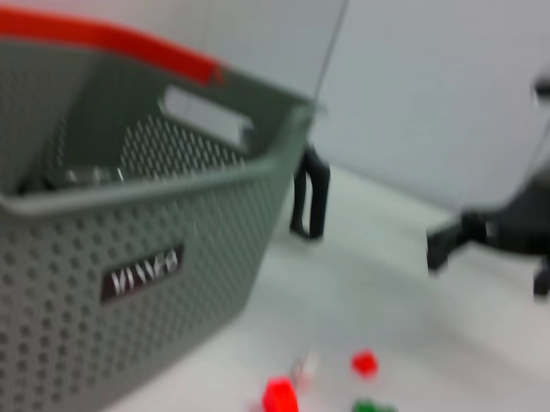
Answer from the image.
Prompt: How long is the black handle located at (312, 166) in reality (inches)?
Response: 3.9 in end to end.

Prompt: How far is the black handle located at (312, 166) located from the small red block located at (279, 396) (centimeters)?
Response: They're about 27.3 cm apart.

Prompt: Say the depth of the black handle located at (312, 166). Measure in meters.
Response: That's 0.559 m.

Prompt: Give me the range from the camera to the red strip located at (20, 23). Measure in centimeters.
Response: The red strip located at (20, 23) sits about 42.9 cm away.

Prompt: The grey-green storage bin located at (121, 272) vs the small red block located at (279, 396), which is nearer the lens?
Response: Should be the grey-green storage bin.

